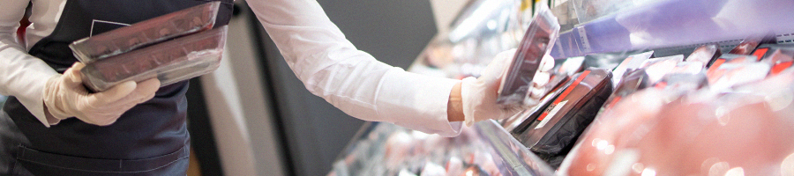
I'd like the real length of the plastic-wrapped meat package at pixel <160, 62>, please.
21.4cm
What's the grasp width for the white glove at pixel <93, 104>?
9.7cm
What's the distance to the plastic-wrapped meat package at pixel <160, 62> from the camera position?
78.8cm
